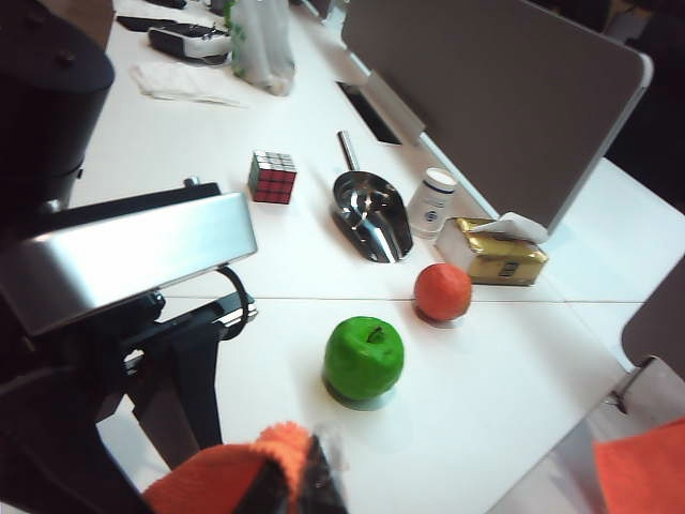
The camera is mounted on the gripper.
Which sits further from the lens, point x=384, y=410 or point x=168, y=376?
point x=384, y=410
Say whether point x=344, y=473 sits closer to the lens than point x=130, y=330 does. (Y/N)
N
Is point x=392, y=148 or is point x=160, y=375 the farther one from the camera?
point x=392, y=148
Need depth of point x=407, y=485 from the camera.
0.44 meters
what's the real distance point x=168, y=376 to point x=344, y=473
0.27 meters
